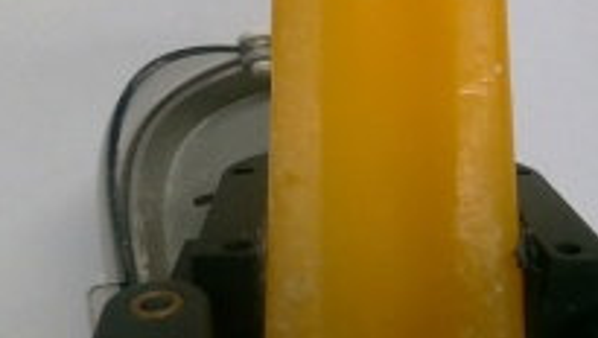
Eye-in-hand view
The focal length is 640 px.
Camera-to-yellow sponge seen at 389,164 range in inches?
3.3
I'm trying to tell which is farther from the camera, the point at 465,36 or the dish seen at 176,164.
dish seen at 176,164
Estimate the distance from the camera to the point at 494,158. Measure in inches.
3.3
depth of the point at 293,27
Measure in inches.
3.5
